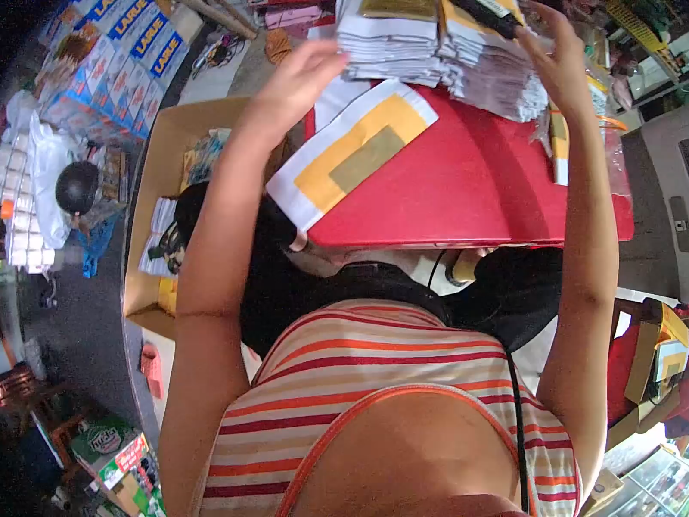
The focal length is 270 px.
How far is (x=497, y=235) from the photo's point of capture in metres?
0.324

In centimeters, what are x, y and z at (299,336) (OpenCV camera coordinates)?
(-3.8, 6.4, 21.0)

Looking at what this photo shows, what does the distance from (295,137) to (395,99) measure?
0.719ft

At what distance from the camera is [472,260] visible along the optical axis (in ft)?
2.338

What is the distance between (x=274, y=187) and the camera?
332 millimetres

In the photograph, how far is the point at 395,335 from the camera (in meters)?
0.212

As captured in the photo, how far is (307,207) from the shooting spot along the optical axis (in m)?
0.323

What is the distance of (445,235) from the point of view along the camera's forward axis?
33.0 centimetres

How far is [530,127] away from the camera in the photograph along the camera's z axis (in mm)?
307

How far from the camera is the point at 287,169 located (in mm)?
328

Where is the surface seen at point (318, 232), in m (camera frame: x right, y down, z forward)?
(-0.034, -0.033, 0.340)

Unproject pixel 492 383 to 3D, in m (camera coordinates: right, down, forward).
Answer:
(0.124, 0.107, 0.182)

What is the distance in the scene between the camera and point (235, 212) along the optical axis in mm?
219
